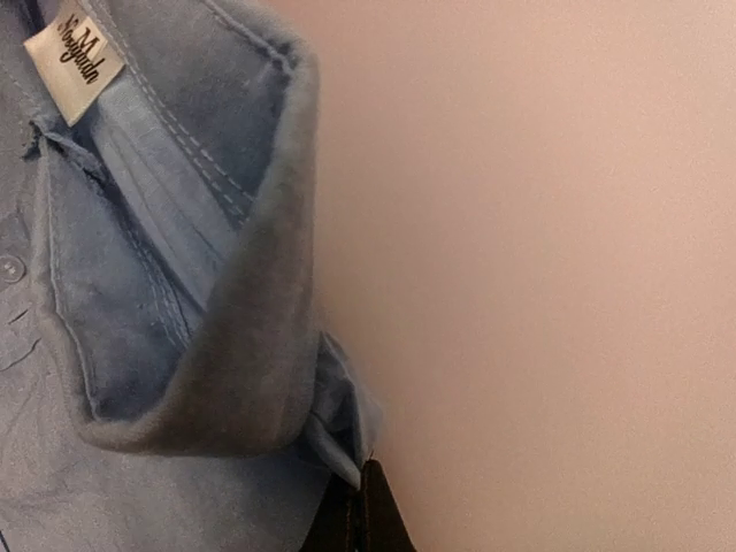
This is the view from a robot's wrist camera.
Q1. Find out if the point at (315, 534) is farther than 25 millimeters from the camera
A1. Yes

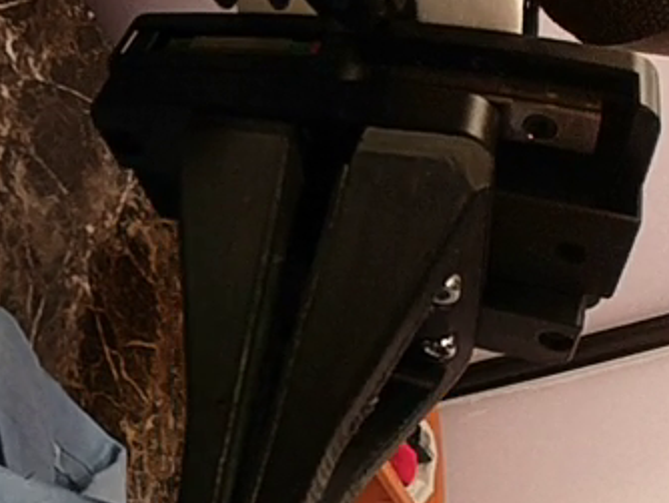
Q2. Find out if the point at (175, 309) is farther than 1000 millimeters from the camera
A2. No

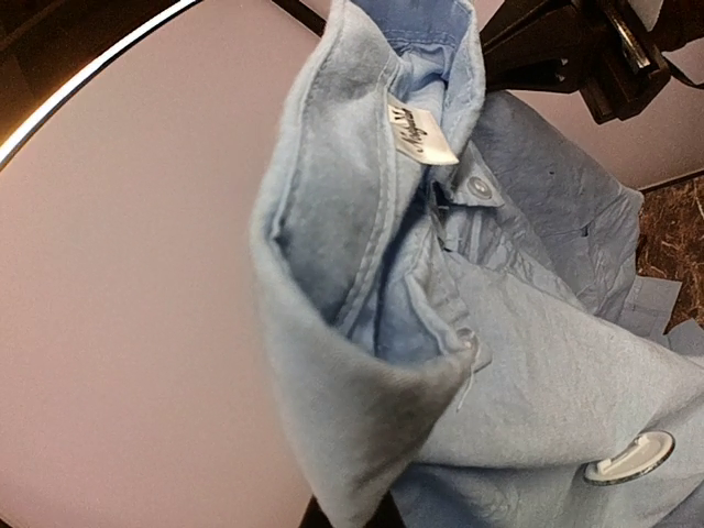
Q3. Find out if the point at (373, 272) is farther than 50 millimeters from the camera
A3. Yes

